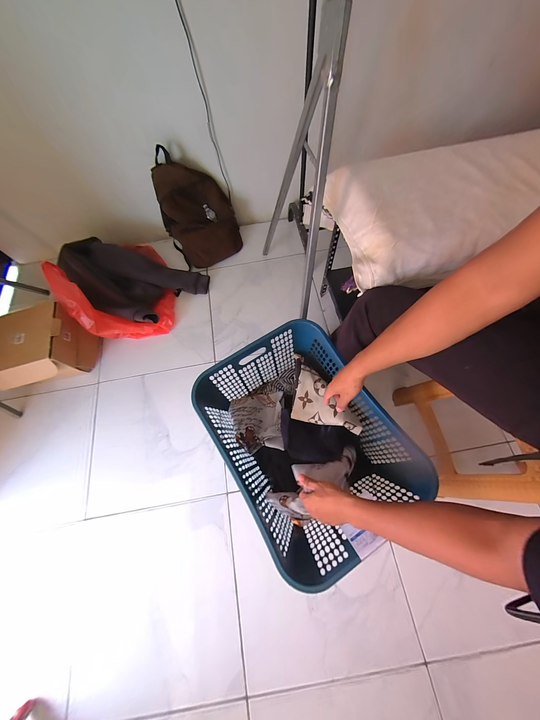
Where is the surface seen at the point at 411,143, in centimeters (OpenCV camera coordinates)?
(67.9, -103.7, 114.8)

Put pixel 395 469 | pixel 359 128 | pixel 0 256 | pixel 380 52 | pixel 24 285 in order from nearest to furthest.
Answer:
pixel 395 469
pixel 380 52
pixel 359 128
pixel 24 285
pixel 0 256

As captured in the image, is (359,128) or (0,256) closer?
(359,128)

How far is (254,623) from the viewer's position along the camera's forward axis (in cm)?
70.3

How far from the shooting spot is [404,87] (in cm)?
94.9

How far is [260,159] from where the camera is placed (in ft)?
3.86

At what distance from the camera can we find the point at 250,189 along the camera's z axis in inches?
51.93

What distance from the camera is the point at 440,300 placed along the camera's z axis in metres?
0.34

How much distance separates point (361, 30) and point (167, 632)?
73.96 inches

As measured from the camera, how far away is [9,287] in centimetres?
105.8

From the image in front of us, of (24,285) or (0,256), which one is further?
(0,256)

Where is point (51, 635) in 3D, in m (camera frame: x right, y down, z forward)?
(-0.682, 0.860, 0.748)

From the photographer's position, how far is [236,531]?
0.81m

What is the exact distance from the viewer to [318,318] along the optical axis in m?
1.10

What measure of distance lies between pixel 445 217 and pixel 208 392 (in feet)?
2.63

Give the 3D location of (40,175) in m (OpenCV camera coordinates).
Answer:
(-0.954, -0.766, 0.995)

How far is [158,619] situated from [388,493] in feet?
2.70

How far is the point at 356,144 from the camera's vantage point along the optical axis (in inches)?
41.28

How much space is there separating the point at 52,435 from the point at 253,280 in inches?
42.08

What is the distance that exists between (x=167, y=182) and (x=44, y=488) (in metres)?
1.27

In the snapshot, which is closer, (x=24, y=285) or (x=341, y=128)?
(x=341, y=128)

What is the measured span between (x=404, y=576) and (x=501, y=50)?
1.93 meters

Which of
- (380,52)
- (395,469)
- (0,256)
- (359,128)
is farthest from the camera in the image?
(0,256)
